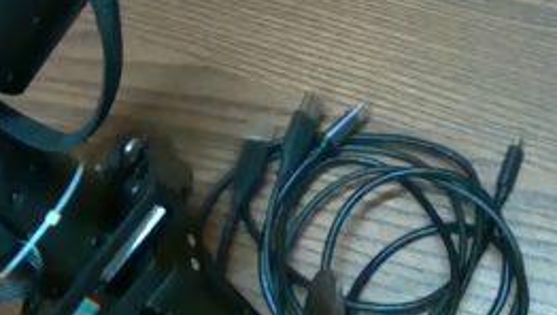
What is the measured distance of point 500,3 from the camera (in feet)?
1.316

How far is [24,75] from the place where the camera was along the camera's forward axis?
0.259 meters

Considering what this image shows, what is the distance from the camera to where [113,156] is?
0.363m

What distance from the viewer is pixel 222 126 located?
0.411 meters

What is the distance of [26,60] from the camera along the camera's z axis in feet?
0.841

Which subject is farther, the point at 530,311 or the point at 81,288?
the point at 530,311

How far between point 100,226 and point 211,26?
0.193m

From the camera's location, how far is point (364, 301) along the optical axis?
35.2 centimetres

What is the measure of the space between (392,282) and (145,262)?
0.137 metres

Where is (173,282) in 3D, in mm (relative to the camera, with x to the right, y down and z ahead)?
(-43, 52, 287)

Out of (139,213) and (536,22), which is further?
(536,22)

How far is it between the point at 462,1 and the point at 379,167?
0.114 m

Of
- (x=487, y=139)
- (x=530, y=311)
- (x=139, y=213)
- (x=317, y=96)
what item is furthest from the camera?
(x=317, y=96)

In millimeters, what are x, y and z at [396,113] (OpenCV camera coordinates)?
(67, -24, 390)

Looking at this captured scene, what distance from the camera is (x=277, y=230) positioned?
366 millimetres

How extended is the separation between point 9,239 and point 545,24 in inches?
11.87

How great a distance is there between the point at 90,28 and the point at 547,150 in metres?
0.290

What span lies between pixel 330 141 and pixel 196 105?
0.089 metres

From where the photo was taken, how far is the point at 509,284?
338 millimetres

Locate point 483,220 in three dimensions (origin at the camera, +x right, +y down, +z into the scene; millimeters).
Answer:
(107, 33, 350)

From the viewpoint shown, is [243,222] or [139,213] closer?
[139,213]

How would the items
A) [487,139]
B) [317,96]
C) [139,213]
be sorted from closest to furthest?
[139,213]
[487,139]
[317,96]

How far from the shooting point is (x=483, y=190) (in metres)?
0.356
